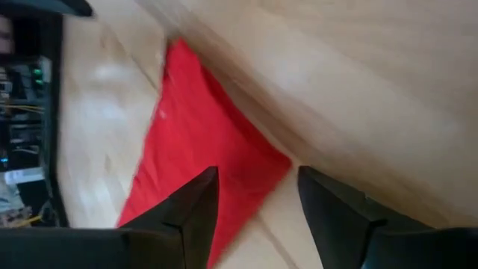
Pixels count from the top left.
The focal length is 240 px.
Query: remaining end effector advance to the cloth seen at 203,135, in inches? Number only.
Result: 1.7
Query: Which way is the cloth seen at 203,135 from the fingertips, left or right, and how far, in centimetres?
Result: 3.3 to the left
